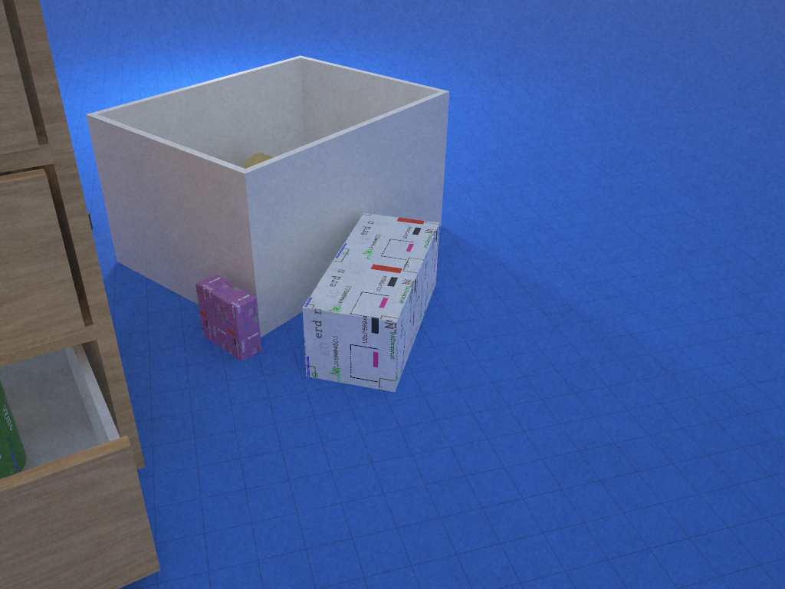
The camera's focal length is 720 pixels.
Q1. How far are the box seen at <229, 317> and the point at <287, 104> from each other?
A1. ~505 millimetres

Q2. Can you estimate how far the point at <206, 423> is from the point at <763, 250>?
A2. ~879 millimetres

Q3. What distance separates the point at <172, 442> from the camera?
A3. ~746 millimetres

